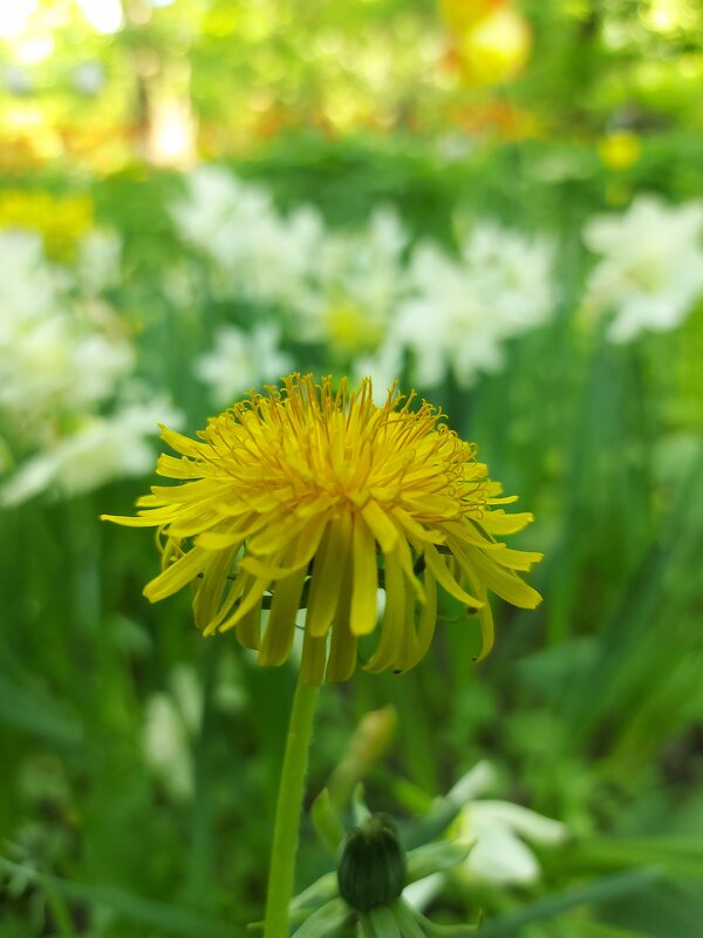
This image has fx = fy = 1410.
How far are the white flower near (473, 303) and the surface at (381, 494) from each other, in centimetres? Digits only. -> 29.4
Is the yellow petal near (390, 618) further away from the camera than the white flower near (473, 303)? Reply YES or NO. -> NO
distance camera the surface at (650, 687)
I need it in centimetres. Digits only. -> 44.1
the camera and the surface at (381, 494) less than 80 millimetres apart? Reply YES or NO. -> NO
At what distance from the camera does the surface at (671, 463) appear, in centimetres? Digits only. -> 53.7
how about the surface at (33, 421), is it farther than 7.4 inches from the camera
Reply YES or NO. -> YES
